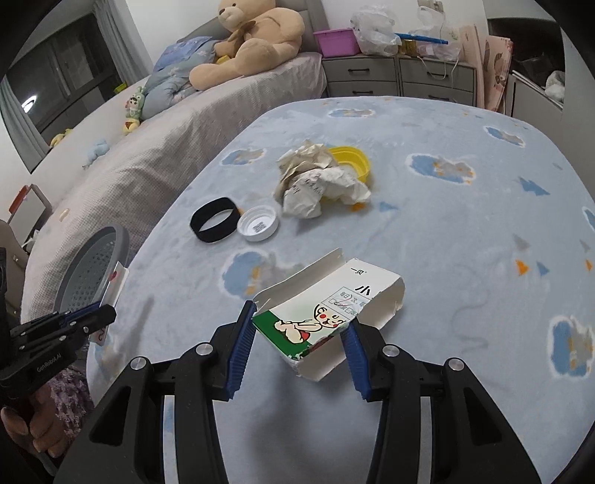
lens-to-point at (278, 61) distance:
80.4 cm
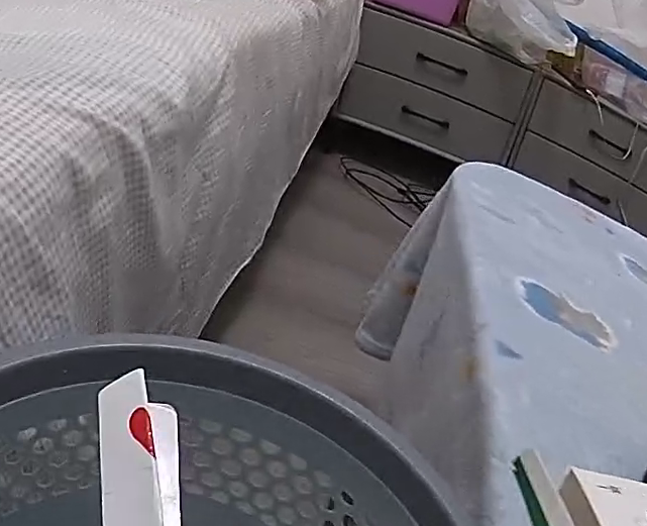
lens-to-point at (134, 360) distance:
25.5 cm
